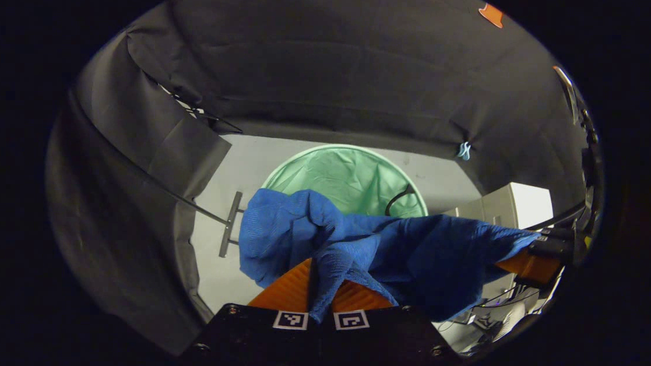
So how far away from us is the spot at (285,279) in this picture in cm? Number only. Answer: 10.9
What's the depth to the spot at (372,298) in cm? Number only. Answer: 8.9
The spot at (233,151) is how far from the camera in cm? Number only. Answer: 54.9
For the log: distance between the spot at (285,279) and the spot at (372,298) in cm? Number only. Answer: 5.9
